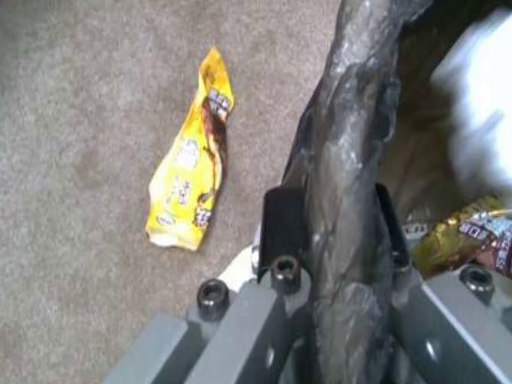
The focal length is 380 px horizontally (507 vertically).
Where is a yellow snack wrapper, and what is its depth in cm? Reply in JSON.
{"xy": [186, 180], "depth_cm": 45.0}
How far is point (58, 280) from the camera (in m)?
0.405
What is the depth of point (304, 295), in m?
0.100
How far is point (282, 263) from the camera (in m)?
0.104
